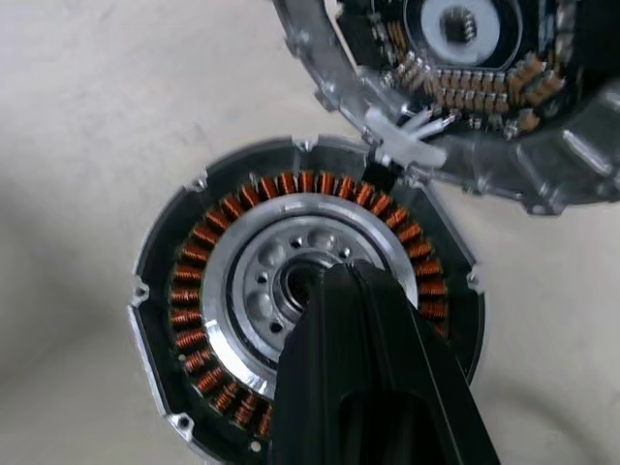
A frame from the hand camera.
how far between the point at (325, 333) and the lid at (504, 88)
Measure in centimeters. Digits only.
6.2
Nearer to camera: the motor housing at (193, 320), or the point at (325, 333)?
point at (325, 333)
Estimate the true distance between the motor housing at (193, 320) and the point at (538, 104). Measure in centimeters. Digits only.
9.6
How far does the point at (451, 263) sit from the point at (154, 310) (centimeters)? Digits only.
8.4
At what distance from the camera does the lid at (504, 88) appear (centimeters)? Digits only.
7.9
